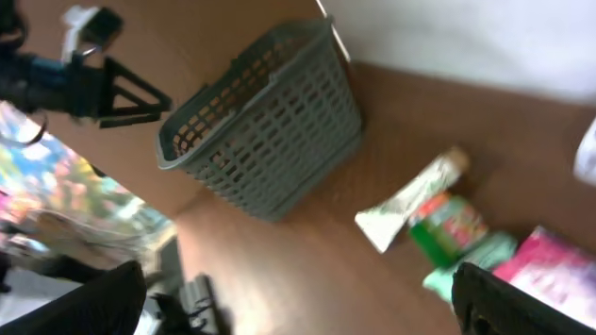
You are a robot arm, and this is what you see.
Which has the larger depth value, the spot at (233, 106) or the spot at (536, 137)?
spot at (233, 106)
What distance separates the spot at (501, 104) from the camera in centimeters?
59.0
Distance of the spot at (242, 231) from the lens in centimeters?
76.4
